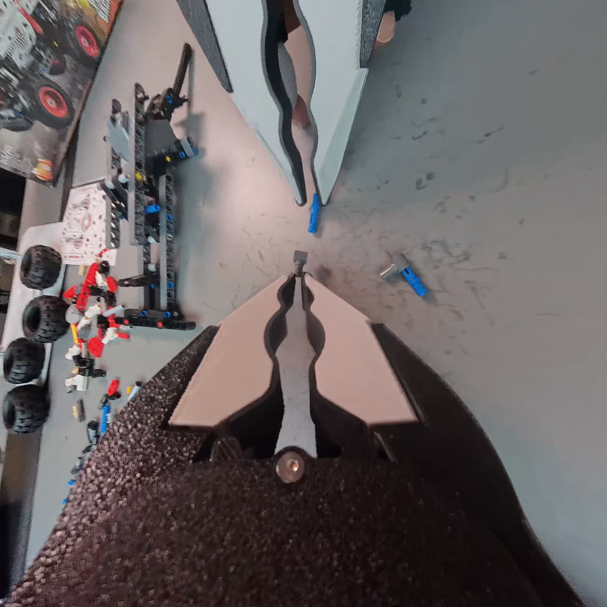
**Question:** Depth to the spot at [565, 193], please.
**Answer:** 109 millimetres

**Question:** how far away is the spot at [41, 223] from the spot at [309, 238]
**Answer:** 457 millimetres

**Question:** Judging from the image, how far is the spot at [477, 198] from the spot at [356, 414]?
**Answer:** 121 millimetres

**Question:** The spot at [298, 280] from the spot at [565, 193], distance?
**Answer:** 132 millimetres

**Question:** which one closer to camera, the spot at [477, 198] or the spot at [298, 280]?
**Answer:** the spot at [477, 198]

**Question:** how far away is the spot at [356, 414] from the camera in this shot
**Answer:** 66 millimetres

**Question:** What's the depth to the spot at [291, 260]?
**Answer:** 169 millimetres

